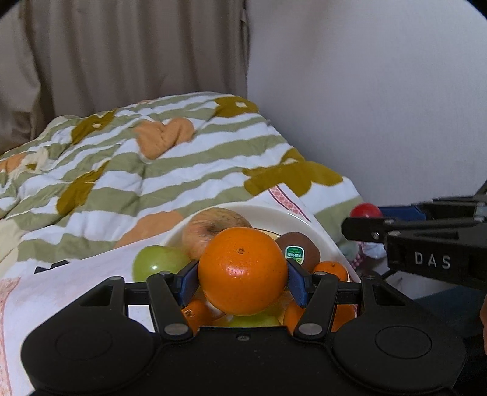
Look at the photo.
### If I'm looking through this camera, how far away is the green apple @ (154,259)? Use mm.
166 millimeters.

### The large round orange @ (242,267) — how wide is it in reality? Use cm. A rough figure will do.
5 centimeters.

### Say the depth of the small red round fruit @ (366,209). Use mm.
162 millimeters.

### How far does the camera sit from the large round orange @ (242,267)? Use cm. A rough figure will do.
12 centimeters.

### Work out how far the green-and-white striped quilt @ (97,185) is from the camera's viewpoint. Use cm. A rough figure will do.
51 centimeters.

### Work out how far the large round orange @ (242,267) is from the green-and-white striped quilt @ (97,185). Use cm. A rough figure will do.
56 centimeters.

